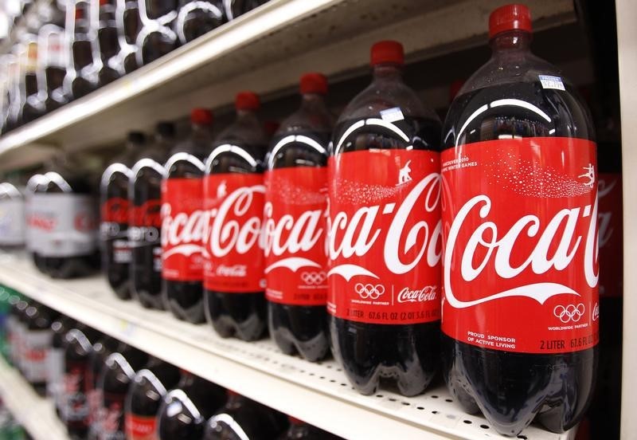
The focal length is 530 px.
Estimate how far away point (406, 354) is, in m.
0.442
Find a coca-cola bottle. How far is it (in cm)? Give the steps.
Location: (521, 241)
Opposite edges: (514, 5), (524, 426)
Size in pixels = sqrt((524 - 514)^2 + (426 - 5)^2) = 421 px
True size ≈ 29.9 cm
Depth = focal length * true size / size in pixels = 530 * 29.9 / 421 = 37.6 cm
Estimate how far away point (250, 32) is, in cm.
51.4
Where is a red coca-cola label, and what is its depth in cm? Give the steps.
Location: (521, 245)
Opposite edges: (517, 139), (524, 351)
Size in pixels = sqrt((524 - 517)^2 + (351 - 139)^2) = 212 px
True size ≈ 14.9 cm
Depth = focal length * true size / size in pixels = 530 * 14.9 / 212 = 37.2 cm
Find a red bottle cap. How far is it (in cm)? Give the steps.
Location: (509, 19)
Opposite edges: (489, 24), (530, 14)
Size in pixels = sqrt((530 - 489)^2 + (24 - 14)^2) = 42 px
True size ≈ 3.3 cm
Depth = focal length * true size / size in pixels = 530 * 3.3 / 42 = 41.6 cm
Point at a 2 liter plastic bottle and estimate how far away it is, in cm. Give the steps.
Location: (384, 233)
Opposite edges: (377, 386), (384, 41)
Size in pixels = sqrt((384 - 377)^2 + (386 - 41)^2) = 345 px
True size ≈ 28.8 cm
Depth = focal length * true size / size in pixels = 530 * 28.8 / 345 = 44.2 cm
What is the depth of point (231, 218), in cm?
59.4
